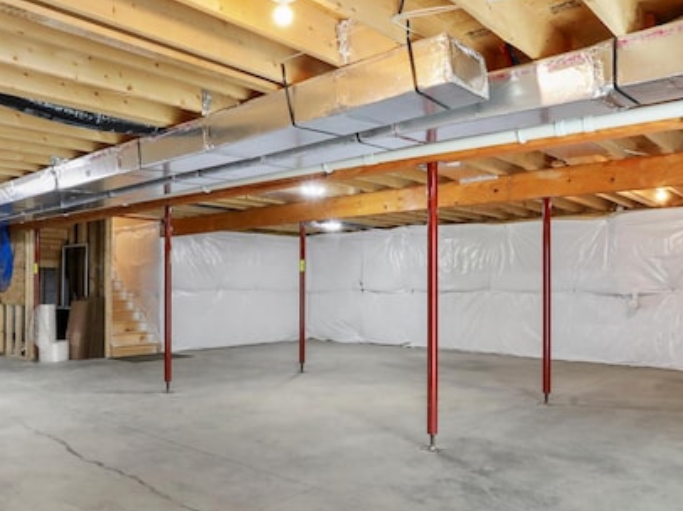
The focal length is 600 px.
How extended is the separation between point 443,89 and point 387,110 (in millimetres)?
305

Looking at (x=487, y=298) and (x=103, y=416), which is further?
(x=487, y=298)

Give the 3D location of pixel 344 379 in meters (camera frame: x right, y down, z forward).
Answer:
(0.01, 1.31, 6.35)

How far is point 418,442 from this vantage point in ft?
12.6

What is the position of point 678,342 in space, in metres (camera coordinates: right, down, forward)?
(3.92, 1.03, 7.37)

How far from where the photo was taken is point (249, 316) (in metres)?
9.70

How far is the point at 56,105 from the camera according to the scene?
322 cm

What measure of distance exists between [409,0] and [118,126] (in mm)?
1969

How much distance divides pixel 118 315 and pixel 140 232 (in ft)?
4.03

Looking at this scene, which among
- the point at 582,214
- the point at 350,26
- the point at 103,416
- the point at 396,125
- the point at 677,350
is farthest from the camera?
the point at 582,214

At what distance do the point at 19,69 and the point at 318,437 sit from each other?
2.76 metres

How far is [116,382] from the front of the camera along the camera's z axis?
5883 millimetres

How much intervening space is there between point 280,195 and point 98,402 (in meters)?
3.04

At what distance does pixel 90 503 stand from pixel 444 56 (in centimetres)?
246

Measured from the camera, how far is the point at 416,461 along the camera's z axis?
11.3ft

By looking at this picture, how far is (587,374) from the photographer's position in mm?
6909

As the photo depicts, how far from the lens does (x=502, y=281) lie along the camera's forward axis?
28.6 feet

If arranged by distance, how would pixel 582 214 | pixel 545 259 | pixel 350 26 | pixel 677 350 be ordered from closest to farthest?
pixel 350 26 → pixel 545 259 → pixel 677 350 → pixel 582 214

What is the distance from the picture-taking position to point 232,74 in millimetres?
2796

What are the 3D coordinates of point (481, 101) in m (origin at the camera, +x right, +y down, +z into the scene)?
(0.61, -0.67, 2.73)

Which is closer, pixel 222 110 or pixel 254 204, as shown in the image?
pixel 222 110

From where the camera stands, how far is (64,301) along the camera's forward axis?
28.5ft
